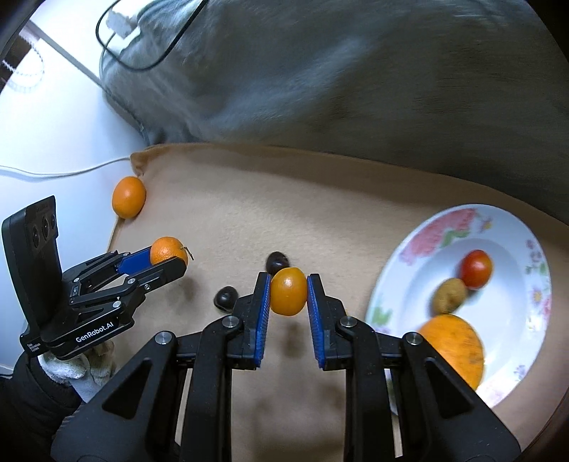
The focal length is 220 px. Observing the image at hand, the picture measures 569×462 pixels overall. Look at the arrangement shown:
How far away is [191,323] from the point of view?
21.8 cm

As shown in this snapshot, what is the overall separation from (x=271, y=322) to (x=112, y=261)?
16.6 cm

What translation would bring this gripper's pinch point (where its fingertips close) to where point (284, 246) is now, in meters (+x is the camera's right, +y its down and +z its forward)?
(-0.003, -0.016, 0.076)

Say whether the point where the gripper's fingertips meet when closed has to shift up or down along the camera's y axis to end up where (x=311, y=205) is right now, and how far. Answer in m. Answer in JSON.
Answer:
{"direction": "up", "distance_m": 0.055}

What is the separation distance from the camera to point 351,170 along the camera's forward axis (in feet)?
0.65

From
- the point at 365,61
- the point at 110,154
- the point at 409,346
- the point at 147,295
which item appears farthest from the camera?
the point at 110,154

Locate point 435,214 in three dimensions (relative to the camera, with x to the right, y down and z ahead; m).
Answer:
(0.129, -0.009, 0.158)

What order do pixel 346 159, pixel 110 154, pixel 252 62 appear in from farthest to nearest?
1. pixel 110 154
2. pixel 346 159
3. pixel 252 62

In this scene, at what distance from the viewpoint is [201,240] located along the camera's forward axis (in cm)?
24.7

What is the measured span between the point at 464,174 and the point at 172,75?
27.2 centimetres

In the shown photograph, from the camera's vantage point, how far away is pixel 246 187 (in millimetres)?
243

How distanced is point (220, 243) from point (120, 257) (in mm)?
112

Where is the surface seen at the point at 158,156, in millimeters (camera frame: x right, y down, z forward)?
(-225, -120, 328)

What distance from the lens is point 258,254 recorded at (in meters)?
0.21

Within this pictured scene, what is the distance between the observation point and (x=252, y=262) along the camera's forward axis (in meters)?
0.21

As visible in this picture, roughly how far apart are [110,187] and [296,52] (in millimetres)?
392

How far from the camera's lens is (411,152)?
0.457 feet

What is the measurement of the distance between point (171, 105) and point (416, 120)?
0.26 meters

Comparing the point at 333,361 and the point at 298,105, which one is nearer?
the point at 333,361

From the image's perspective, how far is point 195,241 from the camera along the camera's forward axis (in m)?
0.25

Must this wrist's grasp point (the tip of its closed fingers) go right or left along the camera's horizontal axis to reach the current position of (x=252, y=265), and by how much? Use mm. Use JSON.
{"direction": "left", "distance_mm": 35}

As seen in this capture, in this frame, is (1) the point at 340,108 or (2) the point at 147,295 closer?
(1) the point at 340,108

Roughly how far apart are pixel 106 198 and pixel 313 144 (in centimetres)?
37.9

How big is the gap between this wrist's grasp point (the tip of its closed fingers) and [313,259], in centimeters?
6.6

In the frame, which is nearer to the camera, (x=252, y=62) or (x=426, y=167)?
(x=252, y=62)

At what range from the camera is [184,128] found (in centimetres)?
28.0

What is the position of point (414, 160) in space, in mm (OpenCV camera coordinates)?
(101, -50, 147)
